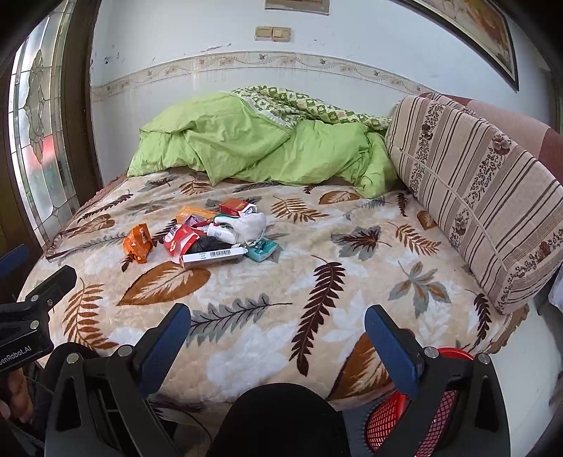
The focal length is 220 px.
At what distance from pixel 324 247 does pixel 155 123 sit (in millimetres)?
897

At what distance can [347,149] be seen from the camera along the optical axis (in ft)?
2.366

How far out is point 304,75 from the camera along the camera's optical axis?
81.9 cm

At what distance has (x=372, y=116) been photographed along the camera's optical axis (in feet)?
2.524

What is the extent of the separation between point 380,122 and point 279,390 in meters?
0.985

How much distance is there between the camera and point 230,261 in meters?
0.415

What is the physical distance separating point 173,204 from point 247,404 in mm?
569

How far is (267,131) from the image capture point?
720 millimetres

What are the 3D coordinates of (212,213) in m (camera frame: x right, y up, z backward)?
(-0.162, 0.072, -0.512)

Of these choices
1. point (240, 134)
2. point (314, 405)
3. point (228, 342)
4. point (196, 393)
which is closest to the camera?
point (314, 405)

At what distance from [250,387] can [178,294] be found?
190 millimetres

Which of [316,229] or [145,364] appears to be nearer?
[145,364]

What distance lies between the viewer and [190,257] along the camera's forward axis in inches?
13.69

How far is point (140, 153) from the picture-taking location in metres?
0.742

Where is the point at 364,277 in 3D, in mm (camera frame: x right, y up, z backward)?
(164, -67, -384)

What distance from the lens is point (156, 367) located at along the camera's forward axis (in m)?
0.068

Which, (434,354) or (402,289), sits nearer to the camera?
(434,354)

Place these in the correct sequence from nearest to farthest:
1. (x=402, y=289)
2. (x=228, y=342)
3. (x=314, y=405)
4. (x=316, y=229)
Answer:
(x=314, y=405) → (x=228, y=342) → (x=402, y=289) → (x=316, y=229)

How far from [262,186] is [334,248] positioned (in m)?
0.387

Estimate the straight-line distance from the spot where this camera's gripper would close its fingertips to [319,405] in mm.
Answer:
165

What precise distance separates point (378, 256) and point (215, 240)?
34.8 centimetres

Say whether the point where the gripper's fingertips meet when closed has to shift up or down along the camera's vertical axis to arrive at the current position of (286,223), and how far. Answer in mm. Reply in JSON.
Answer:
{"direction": "up", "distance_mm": 85}

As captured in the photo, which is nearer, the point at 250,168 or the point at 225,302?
the point at 225,302

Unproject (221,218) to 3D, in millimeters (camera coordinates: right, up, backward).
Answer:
(-111, 47, -417)

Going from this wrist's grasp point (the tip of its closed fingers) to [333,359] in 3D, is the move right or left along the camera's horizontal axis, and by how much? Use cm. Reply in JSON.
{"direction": "right", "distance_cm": 7.5}

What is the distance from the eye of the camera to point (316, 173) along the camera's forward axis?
0.741 m

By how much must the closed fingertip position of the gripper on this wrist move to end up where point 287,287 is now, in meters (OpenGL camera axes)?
(0.015, -0.040, -0.234)
